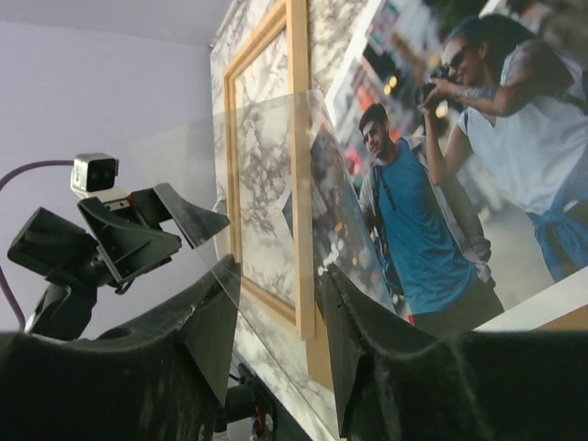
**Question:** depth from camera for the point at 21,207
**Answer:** 0.772 meters

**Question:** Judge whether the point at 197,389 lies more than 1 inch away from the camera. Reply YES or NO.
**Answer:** YES

